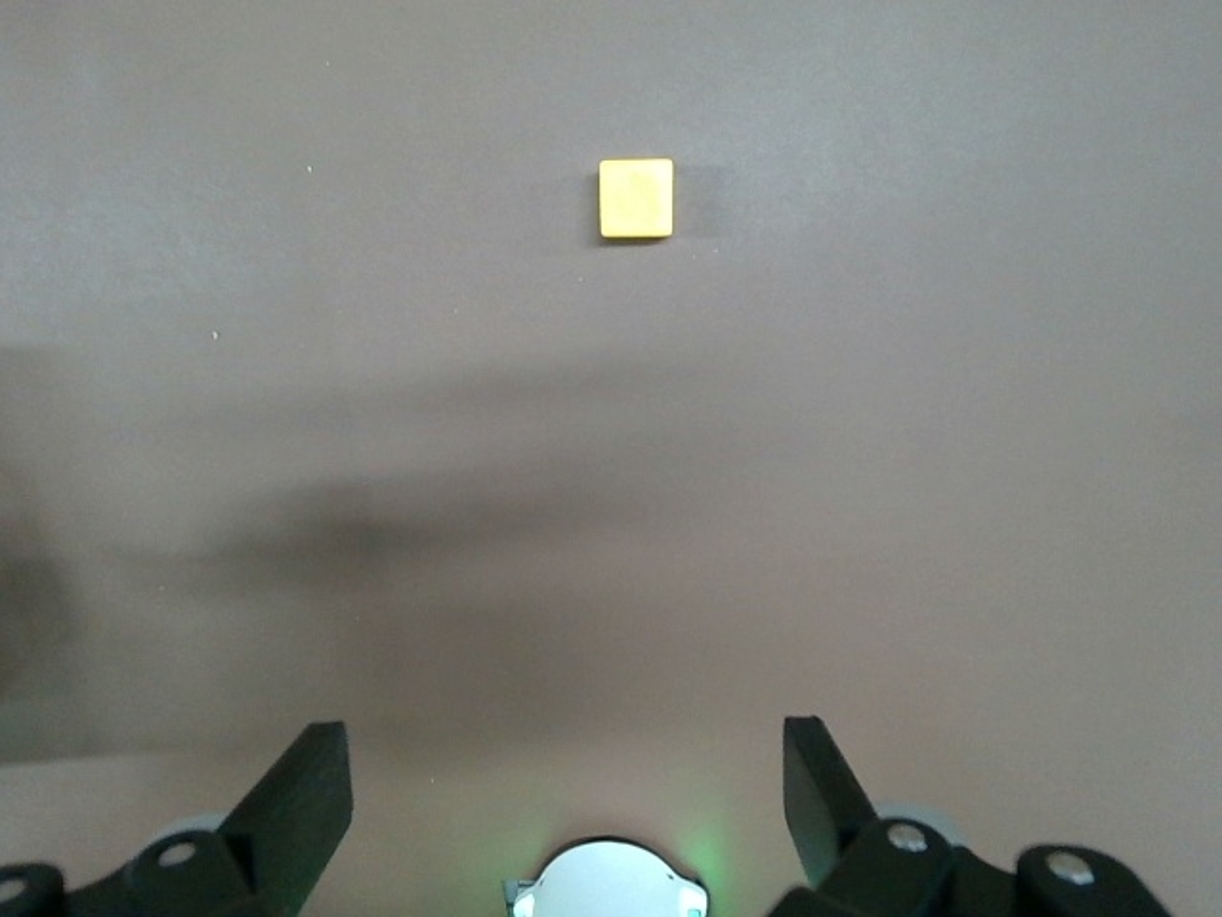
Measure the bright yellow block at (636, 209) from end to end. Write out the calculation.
True size ≈ 5.2 cm
Edge pixels: (636, 159), (636, 237)
Size in pixels = 237 - 159 = 78 px
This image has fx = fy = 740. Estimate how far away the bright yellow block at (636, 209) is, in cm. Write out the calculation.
Distance from the camera = focal length * true size / size in pixels = 740 * 5.2 / 78 = 49.3 cm
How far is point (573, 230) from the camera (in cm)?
55.6
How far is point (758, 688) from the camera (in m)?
0.655
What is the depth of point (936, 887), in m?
0.095
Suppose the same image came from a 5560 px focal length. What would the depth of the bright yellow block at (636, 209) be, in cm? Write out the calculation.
Distance from the camera = focal length * true size / size in pixels = 5560 * 5.2 / 78 = 370.7 cm
